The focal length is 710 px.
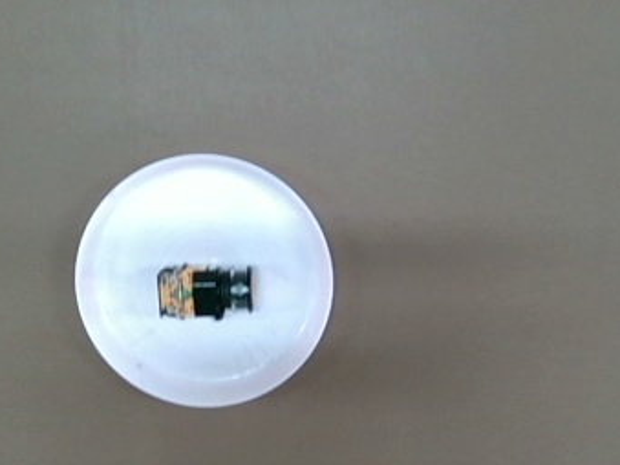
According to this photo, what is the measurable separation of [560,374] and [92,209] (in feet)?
1.231

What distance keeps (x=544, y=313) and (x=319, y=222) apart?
0.185m

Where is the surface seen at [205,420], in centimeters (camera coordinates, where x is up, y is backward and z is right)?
(-14.6, -53.8, -8.1)

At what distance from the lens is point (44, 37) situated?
0.494 metres

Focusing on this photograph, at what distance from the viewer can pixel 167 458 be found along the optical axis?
541mm

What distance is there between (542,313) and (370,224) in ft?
0.488

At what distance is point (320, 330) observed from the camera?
0.516 metres

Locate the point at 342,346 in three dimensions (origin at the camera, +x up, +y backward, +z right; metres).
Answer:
(-0.087, -0.535, 0.025)

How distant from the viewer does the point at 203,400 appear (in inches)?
20.46

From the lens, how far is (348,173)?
0.517 m

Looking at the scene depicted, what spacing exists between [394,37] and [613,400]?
0.323 metres

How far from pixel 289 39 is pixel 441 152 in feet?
0.438

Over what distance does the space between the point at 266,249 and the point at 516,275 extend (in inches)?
7.40

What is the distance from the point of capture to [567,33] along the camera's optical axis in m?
0.512

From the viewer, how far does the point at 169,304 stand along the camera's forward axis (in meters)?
0.500

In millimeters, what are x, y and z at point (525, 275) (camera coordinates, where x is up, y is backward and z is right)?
(-33, -534, 161)

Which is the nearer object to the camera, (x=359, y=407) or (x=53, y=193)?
(x=53, y=193)

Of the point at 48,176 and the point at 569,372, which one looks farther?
the point at 569,372

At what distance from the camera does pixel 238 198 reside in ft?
1.671

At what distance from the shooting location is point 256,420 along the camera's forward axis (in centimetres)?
54.0
